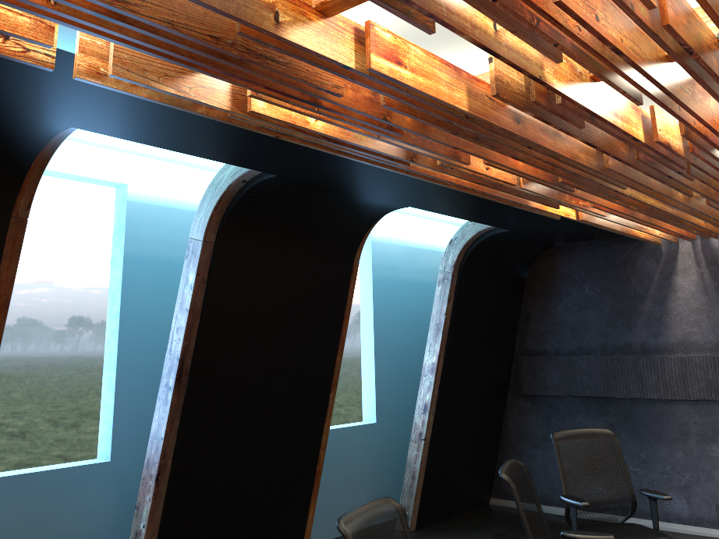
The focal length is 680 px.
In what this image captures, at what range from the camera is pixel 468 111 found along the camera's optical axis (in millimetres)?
3070

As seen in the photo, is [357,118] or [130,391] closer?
[357,118]

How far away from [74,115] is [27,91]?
333 millimetres

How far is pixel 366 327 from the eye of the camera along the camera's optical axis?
27.2 ft

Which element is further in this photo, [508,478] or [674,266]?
[674,266]

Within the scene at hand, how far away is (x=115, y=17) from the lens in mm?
2095

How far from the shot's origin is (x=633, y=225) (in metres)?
6.47

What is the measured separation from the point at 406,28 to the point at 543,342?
18.8 ft

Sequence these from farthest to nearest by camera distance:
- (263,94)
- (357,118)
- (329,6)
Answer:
1. (357,118)
2. (263,94)
3. (329,6)

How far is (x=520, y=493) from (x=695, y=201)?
2.97 meters

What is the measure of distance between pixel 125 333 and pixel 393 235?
3892 millimetres

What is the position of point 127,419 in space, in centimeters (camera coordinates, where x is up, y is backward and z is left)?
(-120, -573, 188)

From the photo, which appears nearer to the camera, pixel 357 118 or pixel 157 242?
pixel 357 118

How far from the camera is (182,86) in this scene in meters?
2.78

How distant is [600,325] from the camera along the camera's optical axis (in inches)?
318

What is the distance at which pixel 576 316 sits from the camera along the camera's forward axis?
8.27 metres

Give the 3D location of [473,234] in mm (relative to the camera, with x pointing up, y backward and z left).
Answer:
(378, -7320, -1216)

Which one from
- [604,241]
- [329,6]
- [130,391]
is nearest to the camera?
[329,6]

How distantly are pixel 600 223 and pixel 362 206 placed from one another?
2.23 meters

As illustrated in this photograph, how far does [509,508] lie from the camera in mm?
8628

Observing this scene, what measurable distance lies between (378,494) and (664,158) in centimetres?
536

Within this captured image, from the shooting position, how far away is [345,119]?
315cm

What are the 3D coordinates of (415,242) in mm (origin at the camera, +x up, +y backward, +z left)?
(354, -9041, -732)
